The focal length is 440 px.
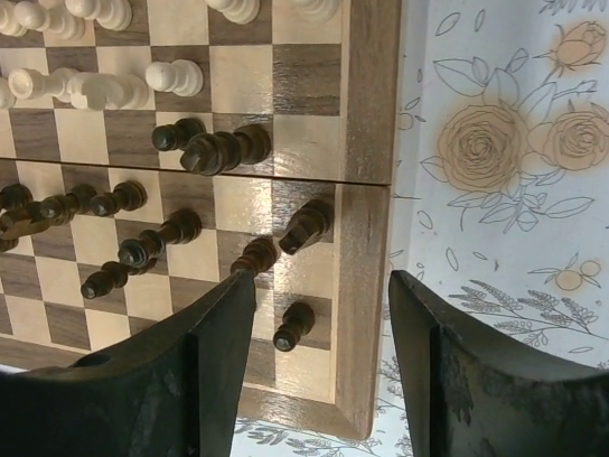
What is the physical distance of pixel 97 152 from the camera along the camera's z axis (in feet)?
0.764

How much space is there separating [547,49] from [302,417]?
22.0 cm

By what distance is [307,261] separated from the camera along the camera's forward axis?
216 millimetres

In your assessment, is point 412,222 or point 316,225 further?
point 412,222

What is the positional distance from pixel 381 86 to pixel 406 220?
70mm

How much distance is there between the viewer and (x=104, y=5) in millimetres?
192

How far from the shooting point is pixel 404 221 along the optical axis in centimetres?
22.2

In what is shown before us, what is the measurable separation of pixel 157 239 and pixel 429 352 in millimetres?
141

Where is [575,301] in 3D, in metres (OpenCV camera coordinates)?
(0.133, 0.036, 0.208)

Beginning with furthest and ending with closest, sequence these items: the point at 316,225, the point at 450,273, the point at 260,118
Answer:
the point at 450,273 → the point at 260,118 → the point at 316,225

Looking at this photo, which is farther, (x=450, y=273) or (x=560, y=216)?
(x=450, y=273)

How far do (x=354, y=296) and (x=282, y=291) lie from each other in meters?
0.037

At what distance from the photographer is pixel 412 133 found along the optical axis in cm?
20.9

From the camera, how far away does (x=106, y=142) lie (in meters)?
0.230

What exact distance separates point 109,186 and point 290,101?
0.111 m

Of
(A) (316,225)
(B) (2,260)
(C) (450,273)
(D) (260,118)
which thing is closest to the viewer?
(A) (316,225)

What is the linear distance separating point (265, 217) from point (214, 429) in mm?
124

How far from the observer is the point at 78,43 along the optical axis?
8.60 inches

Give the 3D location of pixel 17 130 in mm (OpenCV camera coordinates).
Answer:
(-157, -54, 244)

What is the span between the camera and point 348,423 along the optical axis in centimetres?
23.8

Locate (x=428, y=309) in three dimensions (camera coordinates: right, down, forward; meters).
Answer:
(0.030, 0.019, 0.104)

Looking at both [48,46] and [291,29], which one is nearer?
[291,29]

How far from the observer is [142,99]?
0.701ft
